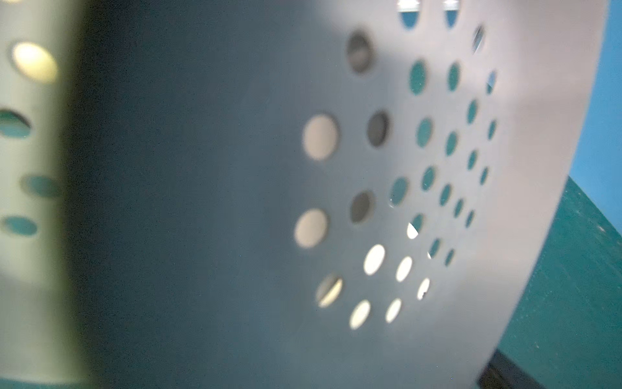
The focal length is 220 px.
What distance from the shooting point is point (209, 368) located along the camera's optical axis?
0.073 m

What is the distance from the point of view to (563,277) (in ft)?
0.529

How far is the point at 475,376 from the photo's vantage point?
67 millimetres

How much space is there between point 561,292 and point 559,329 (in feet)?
0.085

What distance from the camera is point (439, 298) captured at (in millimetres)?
94

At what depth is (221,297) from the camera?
0.079 m

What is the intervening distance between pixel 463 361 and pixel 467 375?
1.1 centimetres

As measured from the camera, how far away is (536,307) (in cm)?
15.1

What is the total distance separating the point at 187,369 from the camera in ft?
0.260

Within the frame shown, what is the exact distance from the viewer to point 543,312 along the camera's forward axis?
0.491 feet

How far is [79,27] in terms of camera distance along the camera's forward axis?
0.074 meters

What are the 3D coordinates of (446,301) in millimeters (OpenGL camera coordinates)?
(58, -48, -94)

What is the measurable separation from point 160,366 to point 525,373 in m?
0.101

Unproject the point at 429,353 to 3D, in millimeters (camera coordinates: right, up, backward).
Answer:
(45, -62, -84)

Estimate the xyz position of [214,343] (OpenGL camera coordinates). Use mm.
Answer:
(-33, -52, -75)
